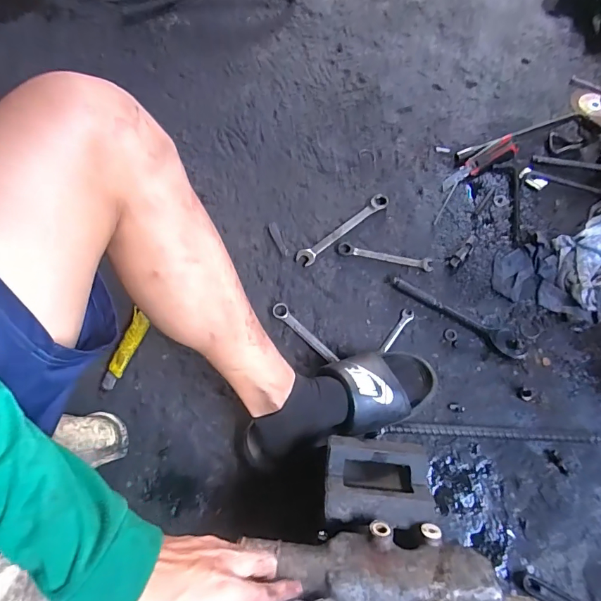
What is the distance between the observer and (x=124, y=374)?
0.692 m

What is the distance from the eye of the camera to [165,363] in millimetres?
704

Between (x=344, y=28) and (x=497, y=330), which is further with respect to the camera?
(x=344, y=28)

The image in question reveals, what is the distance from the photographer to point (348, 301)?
0.748 meters

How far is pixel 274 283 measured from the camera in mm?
747

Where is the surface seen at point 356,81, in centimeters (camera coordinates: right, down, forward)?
(13.1, -51.2, 96.9)

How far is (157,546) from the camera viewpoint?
321mm

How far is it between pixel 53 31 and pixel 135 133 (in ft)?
3.321

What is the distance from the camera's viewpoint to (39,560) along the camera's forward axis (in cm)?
28.1

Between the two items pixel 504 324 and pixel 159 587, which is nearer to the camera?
pixel 159 587

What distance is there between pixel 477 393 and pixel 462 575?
1.049ft

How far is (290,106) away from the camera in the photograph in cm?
98.8

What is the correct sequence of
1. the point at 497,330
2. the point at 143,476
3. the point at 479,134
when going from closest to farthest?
the point at 143,476, the point at 497,330, the point at 479,134

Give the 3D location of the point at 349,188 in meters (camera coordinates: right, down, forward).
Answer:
(0.099, -0.228, 0.843)

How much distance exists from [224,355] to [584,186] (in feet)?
2.521

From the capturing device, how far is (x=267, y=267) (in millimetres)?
777

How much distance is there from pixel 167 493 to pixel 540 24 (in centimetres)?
131.6

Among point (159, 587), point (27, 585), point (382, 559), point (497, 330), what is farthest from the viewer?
point (497, 330)

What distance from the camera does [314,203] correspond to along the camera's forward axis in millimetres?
836

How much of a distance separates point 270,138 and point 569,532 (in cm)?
95.3

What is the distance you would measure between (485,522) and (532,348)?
0.943 feet

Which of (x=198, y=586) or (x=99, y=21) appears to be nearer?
(x=198, y=586)

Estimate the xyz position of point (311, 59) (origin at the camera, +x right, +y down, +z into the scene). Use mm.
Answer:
(27, -592, 1019)
